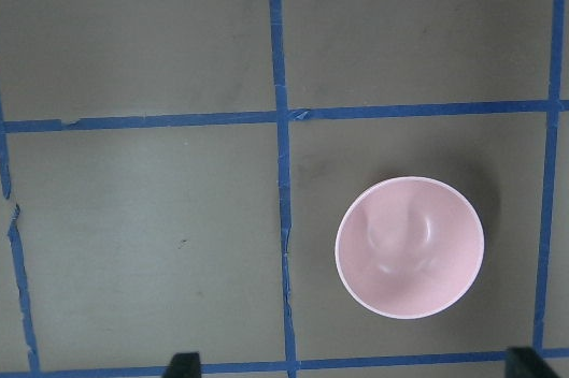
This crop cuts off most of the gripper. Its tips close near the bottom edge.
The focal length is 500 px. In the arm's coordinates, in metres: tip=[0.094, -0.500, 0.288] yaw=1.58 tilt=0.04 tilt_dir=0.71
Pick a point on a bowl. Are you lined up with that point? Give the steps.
Bowl: pixel (410, 240)
Where the gripper would land: (321, 204)
Gap right in the image ≈ 0.080 m
Gap up in the image ≈ -0.036 m
Image right, in the arm's axes = (cos(yaw), sin(yaw)) = (cos(1.58), sin(1.58)) = (-0.009, 1.000)
Image up, in the arm's axes = (-sin(yaw), cos(yaw)) = (-1.000, -0.009)
Move = gap right × image right + gap up × image up = 0.080 × (-0.009, 1.000) + (-0.036) × (-1.000, -0.009) = (0.035, 0.080) m
Goal = tip + move = (0.094, -0.500) + (0.035, 0.080) = (0.129, -0.420) m
Distance to move = √(0.035² + 0.080²) = 0.087 m
Lined up (within 0.02 m)? 0.087 ≥ 0.02, so no
